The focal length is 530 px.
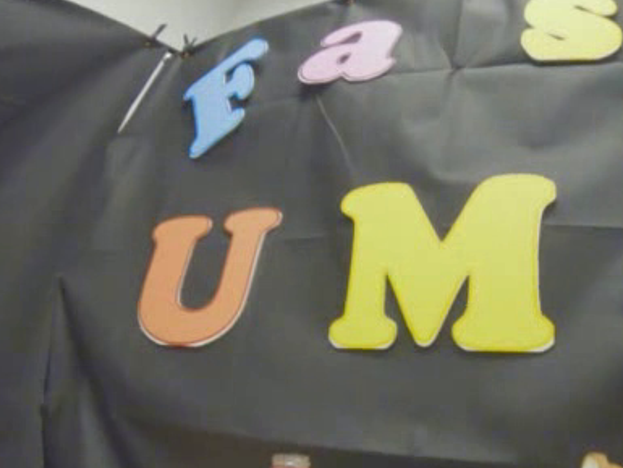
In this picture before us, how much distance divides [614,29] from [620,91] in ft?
0.738

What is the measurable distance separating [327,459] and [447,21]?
3.401 feet

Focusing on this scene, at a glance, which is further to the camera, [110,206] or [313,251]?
[110,206]

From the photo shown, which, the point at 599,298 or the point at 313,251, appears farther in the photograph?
the point at 313,251

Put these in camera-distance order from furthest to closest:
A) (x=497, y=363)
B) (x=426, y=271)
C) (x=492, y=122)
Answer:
1. (x=492, y=122)
2. (x=426, y=271)
3. (x=497, y=363)

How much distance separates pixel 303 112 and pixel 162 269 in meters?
0.479

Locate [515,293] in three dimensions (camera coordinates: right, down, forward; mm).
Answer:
(275, 88, 664)

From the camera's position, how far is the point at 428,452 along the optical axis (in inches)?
24.68

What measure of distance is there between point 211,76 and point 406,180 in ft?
2.986

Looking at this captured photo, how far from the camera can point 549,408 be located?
1.857ft

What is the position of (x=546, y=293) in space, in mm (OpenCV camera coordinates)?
(311, 84, 640)

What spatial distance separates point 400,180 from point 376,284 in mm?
212

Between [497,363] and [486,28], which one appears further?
[486,28]

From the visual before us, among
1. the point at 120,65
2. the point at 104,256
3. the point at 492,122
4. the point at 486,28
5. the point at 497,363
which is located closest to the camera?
the point at 497,363

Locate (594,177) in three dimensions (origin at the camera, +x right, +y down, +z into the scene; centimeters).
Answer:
(40.2, -11.5, 69.1)

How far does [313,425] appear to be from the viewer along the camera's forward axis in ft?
2.438

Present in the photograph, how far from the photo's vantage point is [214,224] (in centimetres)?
110.7

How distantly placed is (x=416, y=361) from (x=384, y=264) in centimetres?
18.4

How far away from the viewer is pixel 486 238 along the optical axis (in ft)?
2.396

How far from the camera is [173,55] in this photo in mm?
1771

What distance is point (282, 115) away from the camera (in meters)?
1.182

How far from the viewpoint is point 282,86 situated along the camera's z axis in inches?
49.28

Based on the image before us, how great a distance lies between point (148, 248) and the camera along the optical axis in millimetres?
1206
